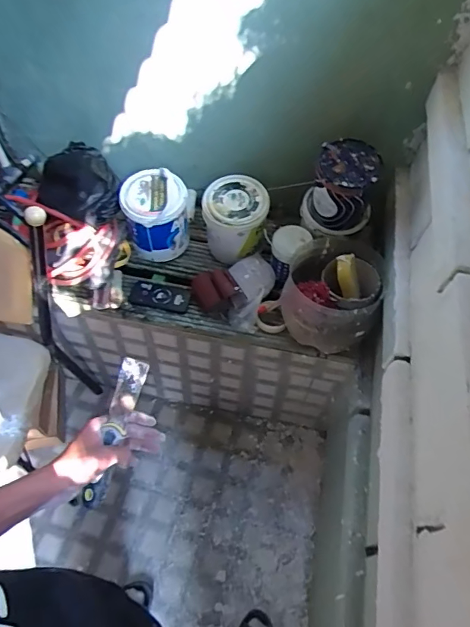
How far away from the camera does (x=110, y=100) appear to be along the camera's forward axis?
1229 millimetres

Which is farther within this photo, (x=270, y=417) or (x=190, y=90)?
(x=270, y=417)

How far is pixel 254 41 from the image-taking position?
1045 mm

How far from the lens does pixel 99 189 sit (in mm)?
1201

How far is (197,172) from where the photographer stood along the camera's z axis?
145.7cm

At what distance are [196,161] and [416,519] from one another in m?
1.116

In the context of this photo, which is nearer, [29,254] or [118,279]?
[29,254]

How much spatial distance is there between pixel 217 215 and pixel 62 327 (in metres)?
0.564

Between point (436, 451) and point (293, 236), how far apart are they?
0.684m

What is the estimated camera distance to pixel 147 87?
3.819 feet

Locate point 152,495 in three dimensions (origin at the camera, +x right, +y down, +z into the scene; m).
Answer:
(-0.264, 0.583, 1.491)

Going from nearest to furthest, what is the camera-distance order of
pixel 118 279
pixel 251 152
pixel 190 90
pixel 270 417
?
pixel 190 90, pixel 118 279, pixel 251 152, pixel 270 417

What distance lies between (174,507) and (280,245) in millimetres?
892

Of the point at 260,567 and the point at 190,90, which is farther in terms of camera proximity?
the point at 260,567

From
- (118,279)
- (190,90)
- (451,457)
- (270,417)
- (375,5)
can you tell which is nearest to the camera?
(451,457)

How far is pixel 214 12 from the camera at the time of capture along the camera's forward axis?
979mm

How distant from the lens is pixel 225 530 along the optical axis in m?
1.470

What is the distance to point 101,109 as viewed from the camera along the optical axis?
125.5 cm

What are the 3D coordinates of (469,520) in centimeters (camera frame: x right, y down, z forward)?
(29.2, 25.7, 57.8)

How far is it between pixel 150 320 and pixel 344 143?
2.181 ft

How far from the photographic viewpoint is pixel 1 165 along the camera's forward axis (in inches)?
50.40

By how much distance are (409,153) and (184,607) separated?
4.643 ft

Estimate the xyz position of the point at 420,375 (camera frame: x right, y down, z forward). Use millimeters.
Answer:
(359, 119, 895)
